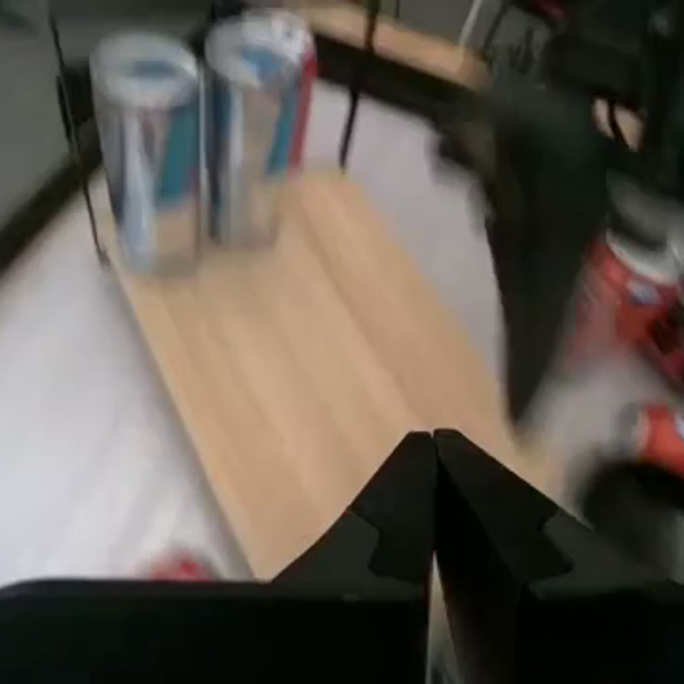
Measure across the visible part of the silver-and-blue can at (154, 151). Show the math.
Real size ≈ 5.0 cm
Endpoints: (104, 157), (200, 147)
Apparent size = √((200 − 104)² + (157 − 147)²) = 97 px
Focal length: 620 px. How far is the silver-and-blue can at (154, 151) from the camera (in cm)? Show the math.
Depth = focal length × real size / apparent size = 620 × 5.0 / 97 = 32.0 cm
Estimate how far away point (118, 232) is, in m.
0.37
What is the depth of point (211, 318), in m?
0.39
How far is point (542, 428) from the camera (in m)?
0.45
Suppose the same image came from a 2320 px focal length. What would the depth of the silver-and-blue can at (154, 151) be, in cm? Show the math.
Depth = focal length × real size / apparent size = 2320 × 5.0 / 97 = 119.6 cm
